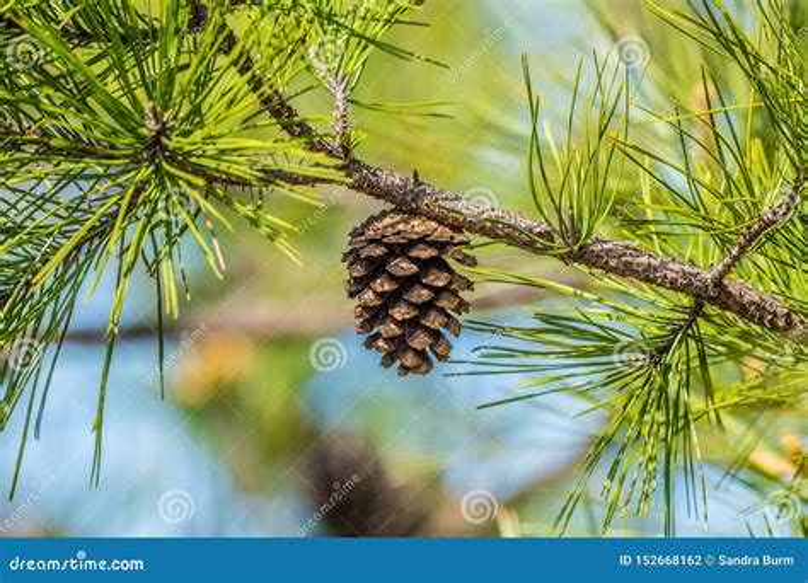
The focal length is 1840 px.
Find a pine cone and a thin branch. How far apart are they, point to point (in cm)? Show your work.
Pine cone: pixel (406, 287), depth ~ 58.0 cm
Thin branch: pixel (536, 230), depth ~ 55.2 cm
Difference in the image plane ~ 4.2 cm
Depth difference = 58.0 - 55.2 = 2.8 cm
Total distance = sqrt(difference in the image plane**2 + depth difference**2) = sqrt(4.2**2 + 2.8**2) = 5.0 cm
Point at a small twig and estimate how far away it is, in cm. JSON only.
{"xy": [761, 227], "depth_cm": 55.2}
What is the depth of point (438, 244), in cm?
56.9
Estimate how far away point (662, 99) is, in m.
0.818
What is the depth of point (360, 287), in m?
0.580
